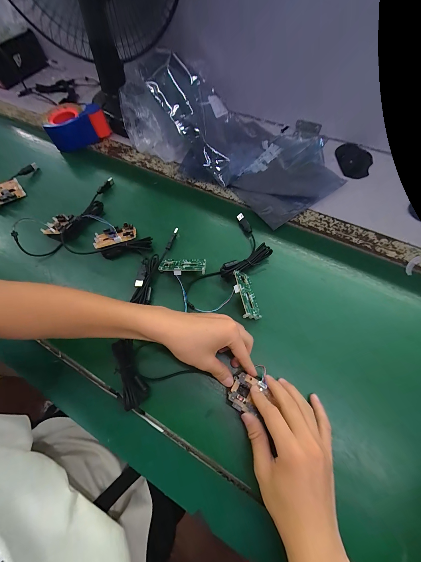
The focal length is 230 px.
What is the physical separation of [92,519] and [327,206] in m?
0.649

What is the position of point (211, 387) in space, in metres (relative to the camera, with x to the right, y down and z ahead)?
(0.000, 0.154, 0.324)

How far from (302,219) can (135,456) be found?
0.479m

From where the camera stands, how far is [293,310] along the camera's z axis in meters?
0.380

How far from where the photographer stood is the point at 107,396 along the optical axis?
1.069 ft

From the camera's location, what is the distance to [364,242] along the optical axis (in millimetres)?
430

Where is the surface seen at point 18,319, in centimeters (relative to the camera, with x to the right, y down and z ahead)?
(-22.8, 4.6, 26.0)

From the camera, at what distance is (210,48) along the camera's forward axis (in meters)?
0.531

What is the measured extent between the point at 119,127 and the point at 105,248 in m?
0.382

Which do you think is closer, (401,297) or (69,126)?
(401,297)

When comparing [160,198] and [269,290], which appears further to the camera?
[160,198]

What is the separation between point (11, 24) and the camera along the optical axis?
876 millimetres

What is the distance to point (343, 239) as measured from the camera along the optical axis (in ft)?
1.420

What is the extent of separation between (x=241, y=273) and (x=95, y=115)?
1.887 ft

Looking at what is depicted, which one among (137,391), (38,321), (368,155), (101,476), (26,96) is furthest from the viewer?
(26,96)

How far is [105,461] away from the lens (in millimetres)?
372

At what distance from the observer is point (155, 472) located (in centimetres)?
27.8

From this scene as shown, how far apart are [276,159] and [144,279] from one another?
425 millimetres

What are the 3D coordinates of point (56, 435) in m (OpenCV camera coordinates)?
(-0.271, 0.270, 0.382)

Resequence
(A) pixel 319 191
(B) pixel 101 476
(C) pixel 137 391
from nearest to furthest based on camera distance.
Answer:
1. (C) pixel 137 391
2. (B) pixel 101 476
3. (A) pixel 319 191

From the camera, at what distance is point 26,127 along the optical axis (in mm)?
727

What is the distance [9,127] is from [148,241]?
83.4cm

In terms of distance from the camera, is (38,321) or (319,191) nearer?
(38,321)
